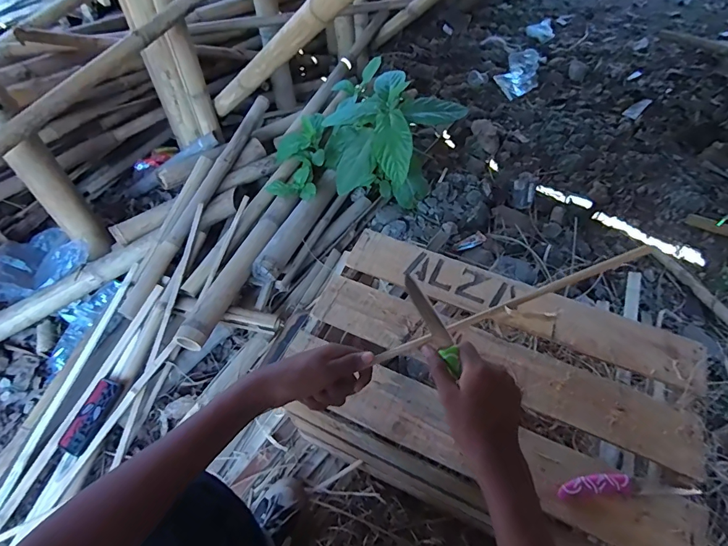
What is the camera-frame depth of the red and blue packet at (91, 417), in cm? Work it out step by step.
Opposite edges: (115, 380), (67, 453)
Physical span across the line of sight ≈ 20.2 cm
Apparent span = √((115 − 67)² + (453 − 380)²) = 87 px
Focal length ≈ 400 px
Depth = focal length × physical span / apparent span = 400 × 20.2 / 87 = 92.9 cm
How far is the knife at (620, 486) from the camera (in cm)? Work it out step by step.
Opposite edges: (557, 495), (701, 490)
Physical span across the line of sight ≈ 18.8 cm
Apparent span = √((701 − 557)² + (495 − 490)²) = 144 px
Depth = focal length × physical span / apparent span = 400 × 18.8 / 144 = 52.2 cm
